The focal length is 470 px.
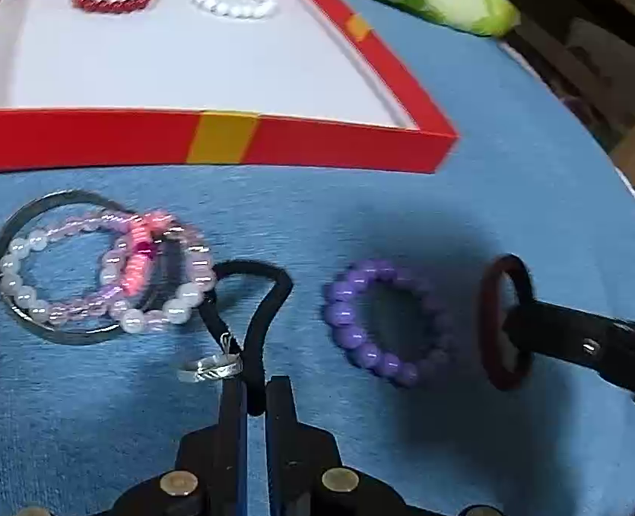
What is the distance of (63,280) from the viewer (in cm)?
14.6

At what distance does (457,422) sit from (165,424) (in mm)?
115

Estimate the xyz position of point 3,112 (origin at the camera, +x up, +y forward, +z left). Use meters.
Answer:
(0.056, 0.138, 0.114)

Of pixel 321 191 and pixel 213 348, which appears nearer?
pixel 213 348

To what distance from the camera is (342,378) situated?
16.9cm

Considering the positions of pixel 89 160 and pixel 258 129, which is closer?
pixel 89 160

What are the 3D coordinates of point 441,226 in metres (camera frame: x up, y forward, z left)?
(0.017, 0.245, -0.067)

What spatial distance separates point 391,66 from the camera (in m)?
0.300

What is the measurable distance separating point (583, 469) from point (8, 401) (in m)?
0.261

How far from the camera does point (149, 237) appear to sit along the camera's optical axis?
15.5 cm

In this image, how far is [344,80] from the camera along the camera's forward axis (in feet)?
0.989

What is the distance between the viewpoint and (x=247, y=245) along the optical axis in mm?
186

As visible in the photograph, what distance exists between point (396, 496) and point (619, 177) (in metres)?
0.558

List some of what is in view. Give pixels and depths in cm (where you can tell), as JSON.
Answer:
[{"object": "dark metal bangle", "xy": [55, 335]}, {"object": "black cord", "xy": [260, 308]}, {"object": "red tray", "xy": [188, 137], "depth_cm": 18.5}, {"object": "silver ring", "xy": [211, 369]}, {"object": "purple bead bracelet", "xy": [382, 320]}]

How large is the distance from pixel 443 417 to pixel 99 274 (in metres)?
0.144

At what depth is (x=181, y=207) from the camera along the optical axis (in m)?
0.185

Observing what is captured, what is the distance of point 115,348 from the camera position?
0.465 ft

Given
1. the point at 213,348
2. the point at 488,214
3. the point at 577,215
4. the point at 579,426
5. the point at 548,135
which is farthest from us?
the point at 548,135
